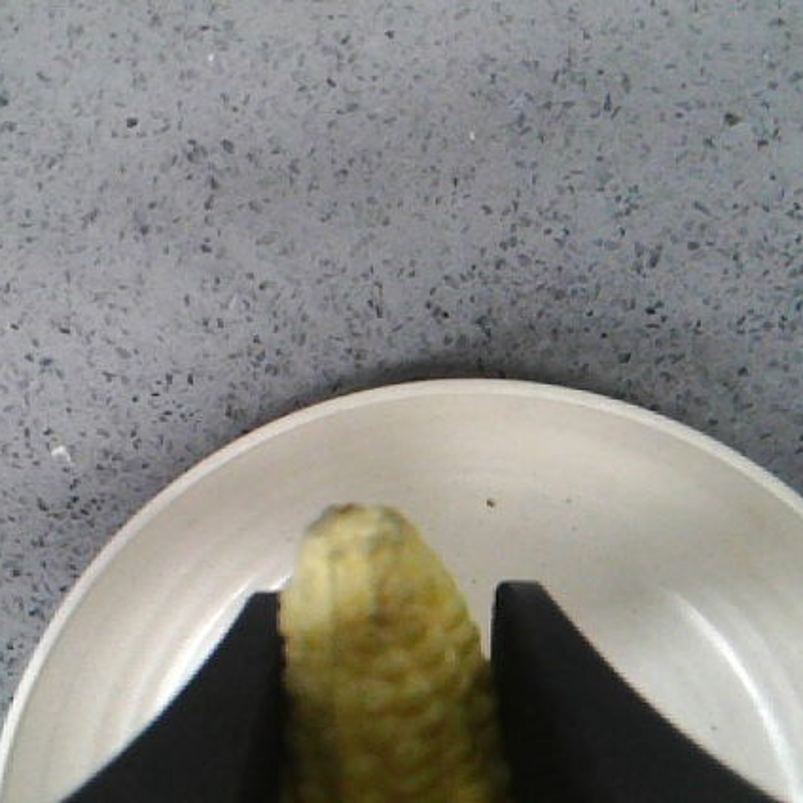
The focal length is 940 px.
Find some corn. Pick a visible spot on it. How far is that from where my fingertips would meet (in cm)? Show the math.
Where the fingertips would meet: pixel (396, 651), depth ≈ 12.0 cm
Corn: pixel (396, 771), depth ≈ 10.1 cm
Forward = object depth - fingertip depth = 10.1 - 12.0 = -1.9 cm
Right of the fingertips ≈ 0.0 cm
Down from the fingertips ≈ 0.8 cm
Straight-line distance = √(forward² + right² + down²) = √((-1.9)² + 0.0² + 0.8²) = 2.1 cm
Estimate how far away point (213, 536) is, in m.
0.208
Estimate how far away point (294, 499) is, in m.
0.208
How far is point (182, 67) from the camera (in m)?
0.239
